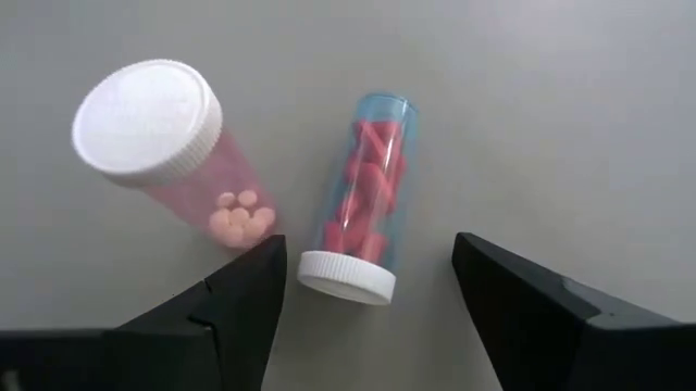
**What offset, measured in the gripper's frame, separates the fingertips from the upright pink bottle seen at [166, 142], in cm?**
Left by 4.0 centimetres, then up by 4.3 centimetres, then back by 3.8 centimetres

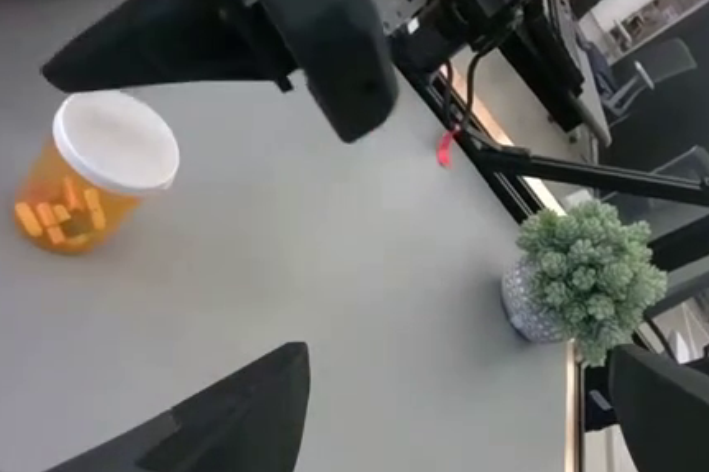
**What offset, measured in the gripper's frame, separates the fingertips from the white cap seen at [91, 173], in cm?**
Left by 12.6 centimetres, then up by 2.4 centimetres, then forward by 9.3 centimetres

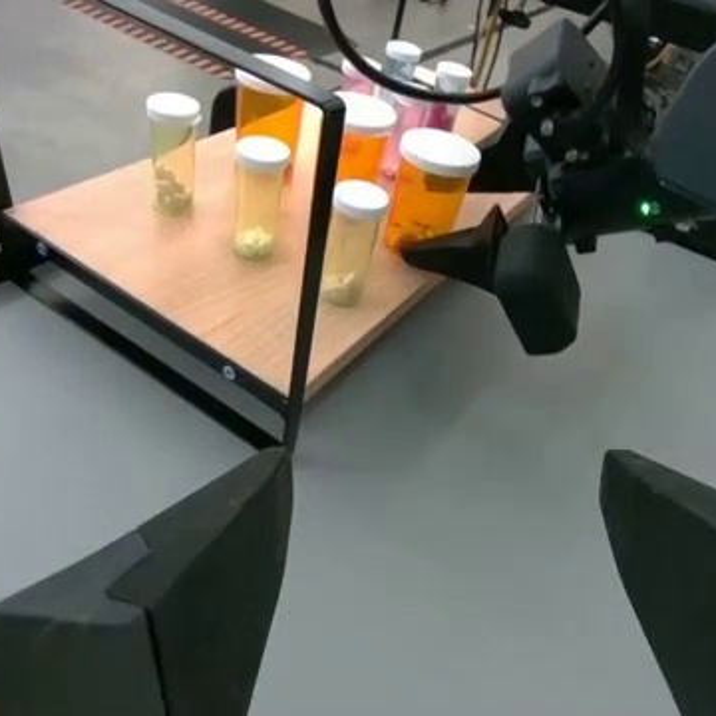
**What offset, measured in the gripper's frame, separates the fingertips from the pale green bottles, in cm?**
Left by 8.1 centimetres, then up by 2.7 centimetres, then forward by 24.4 centimetres

